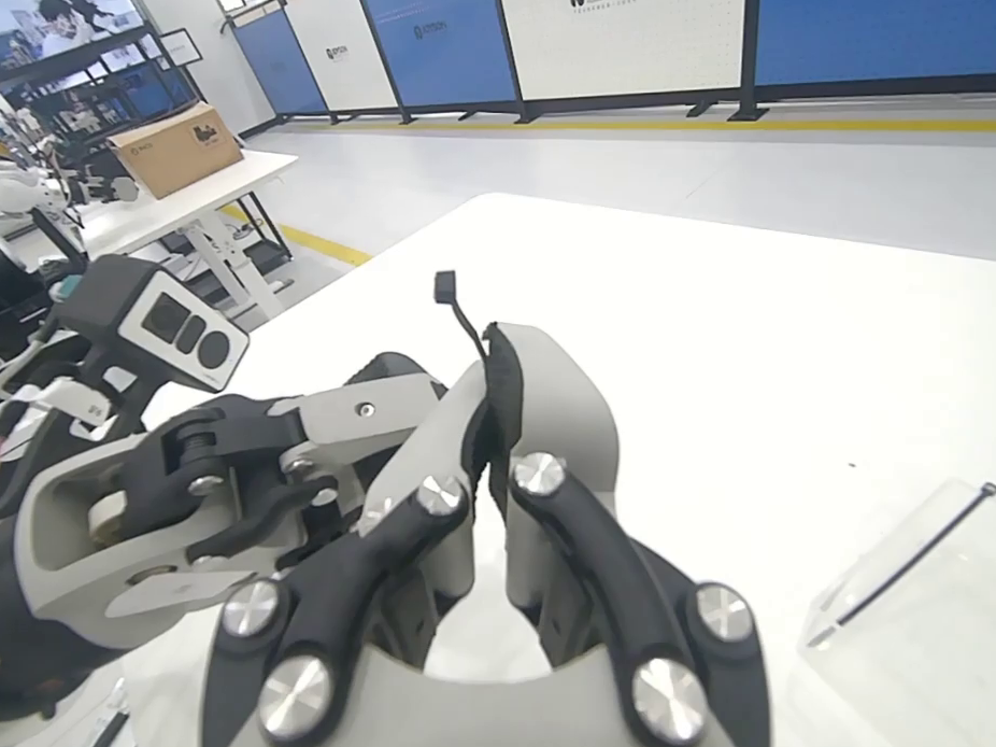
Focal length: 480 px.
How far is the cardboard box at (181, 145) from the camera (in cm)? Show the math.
Physical size: about 29.1 cm
Endpoints: (129, 170), (224, 126)
Size in pixels = sqrt((224 - 129)^2 + (170 - 126)^2) = 105 px
Depth = focal length * physical size / size in pixels = 480 * 29.1 / 105 = 133.0 cm
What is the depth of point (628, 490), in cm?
29.3
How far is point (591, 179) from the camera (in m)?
2.072
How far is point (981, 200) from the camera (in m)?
1.316
